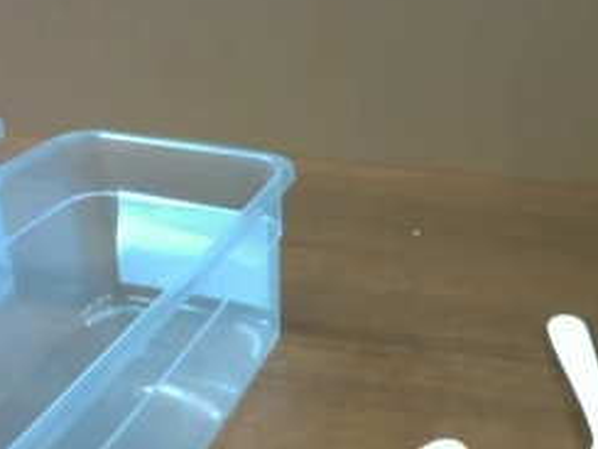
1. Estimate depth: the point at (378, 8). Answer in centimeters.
roughly 57.7 cm
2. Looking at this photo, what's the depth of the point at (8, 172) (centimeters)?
roughly 41.1 cm
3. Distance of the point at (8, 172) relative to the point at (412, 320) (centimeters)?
roughly 21.7 cm
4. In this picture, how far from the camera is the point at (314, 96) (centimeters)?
roughly 62.4 cm
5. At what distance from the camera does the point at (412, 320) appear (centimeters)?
roughly 44.7 cm
